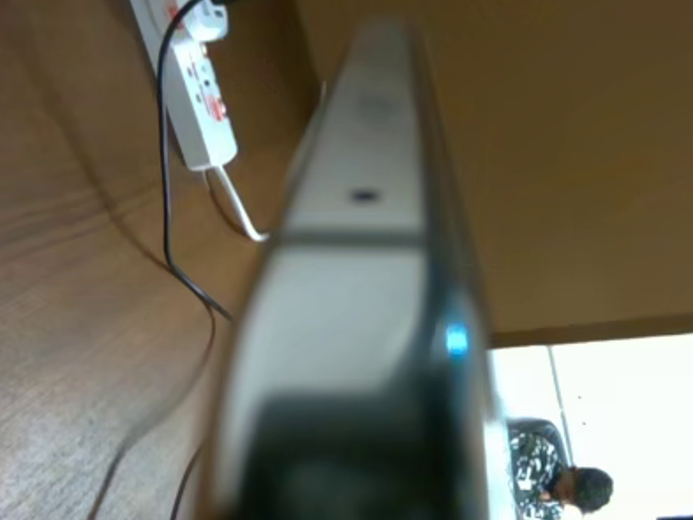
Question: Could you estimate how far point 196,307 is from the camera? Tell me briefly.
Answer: The z-distance from the camera to point 196,307 is 19.2 in.

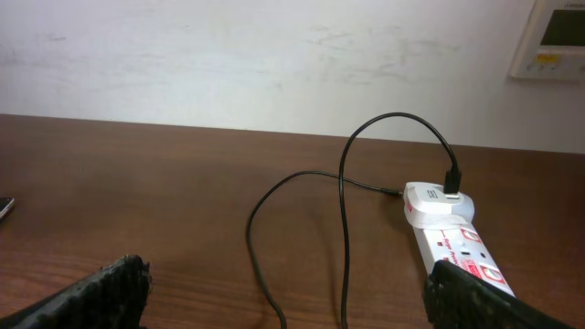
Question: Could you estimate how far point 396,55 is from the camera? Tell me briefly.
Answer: The z-distance from the camera to point 396,55 is 21.0 in.

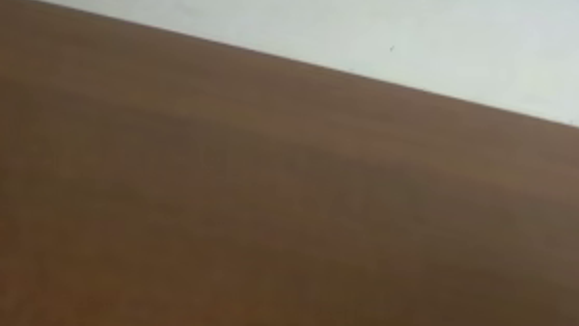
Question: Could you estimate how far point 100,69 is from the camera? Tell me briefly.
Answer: The z-distance from the camera to point 100,69 is 20.3 in.

